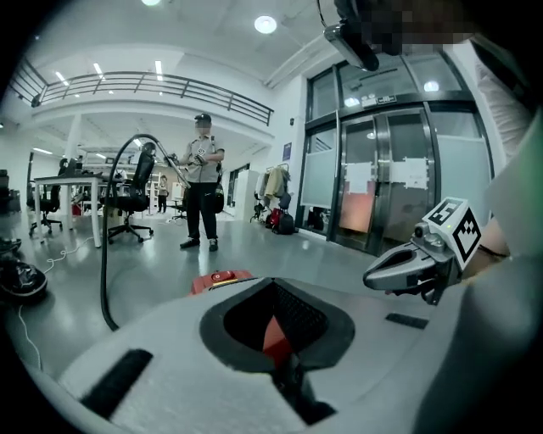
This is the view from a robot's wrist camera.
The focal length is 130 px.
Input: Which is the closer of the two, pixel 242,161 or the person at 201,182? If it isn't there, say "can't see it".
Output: person at 201,182
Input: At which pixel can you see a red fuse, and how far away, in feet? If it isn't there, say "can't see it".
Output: can't see it
